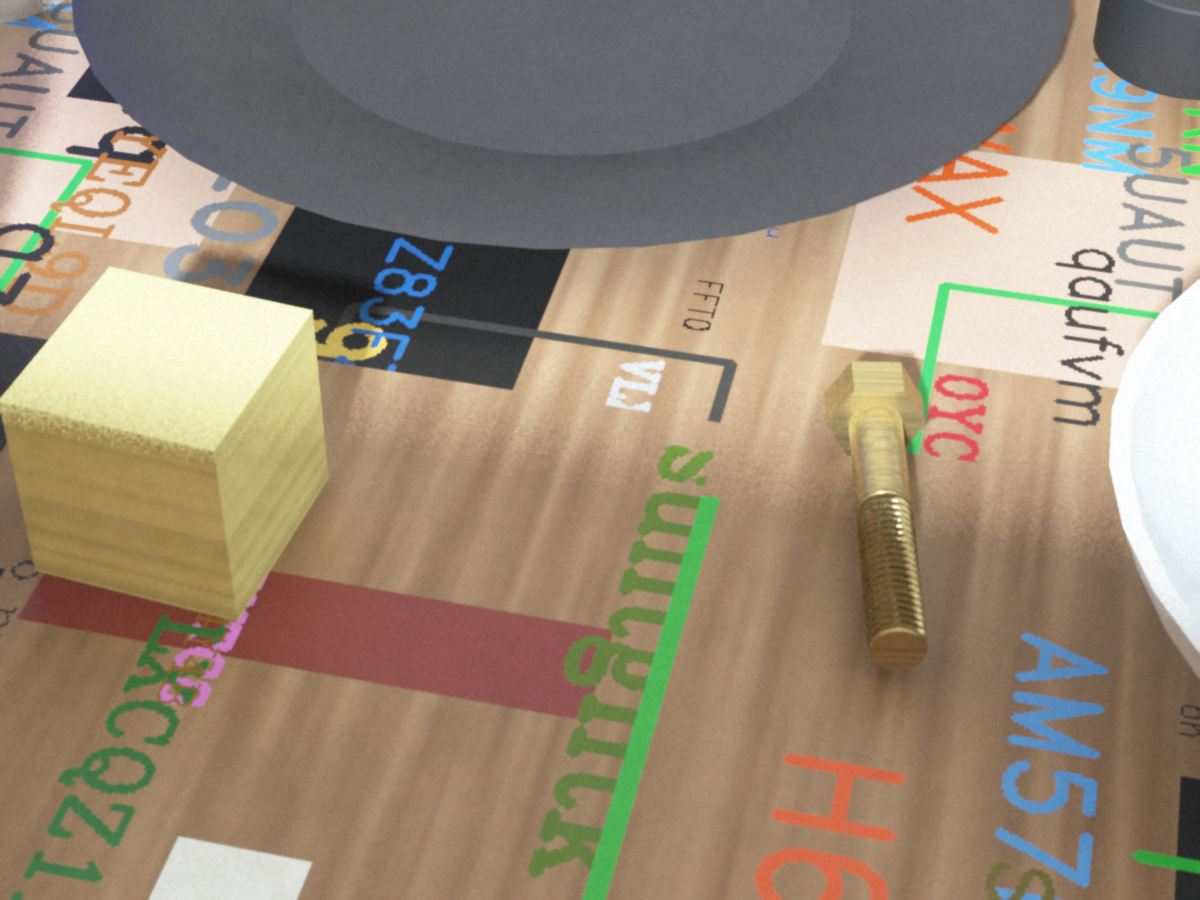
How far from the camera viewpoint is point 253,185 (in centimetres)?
45.4

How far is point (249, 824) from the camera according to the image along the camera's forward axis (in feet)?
1.147

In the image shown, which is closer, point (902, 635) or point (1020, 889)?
point (1020, 889)

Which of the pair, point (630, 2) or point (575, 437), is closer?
point (575, 437)

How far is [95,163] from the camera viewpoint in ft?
1.595

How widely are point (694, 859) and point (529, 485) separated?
8.9cm

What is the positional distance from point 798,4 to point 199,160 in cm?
15.4

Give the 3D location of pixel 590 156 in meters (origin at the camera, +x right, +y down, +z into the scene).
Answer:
(-0.002, -0.063, 0.481)

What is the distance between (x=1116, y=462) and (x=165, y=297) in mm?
162

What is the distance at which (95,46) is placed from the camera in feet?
1.620

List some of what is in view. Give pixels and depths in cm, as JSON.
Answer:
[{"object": "cube", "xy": [168, 441], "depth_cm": 35.9}]

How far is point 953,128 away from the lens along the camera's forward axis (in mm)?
474

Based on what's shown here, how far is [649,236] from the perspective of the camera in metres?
0.442

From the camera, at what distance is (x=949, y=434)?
421mm

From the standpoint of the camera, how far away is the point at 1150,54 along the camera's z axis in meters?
0.505

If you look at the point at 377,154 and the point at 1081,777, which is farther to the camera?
the point at 377,154

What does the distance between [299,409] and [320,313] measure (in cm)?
6.2

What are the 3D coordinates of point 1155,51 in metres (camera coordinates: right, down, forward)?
(0.124, -0.089, 0.504)
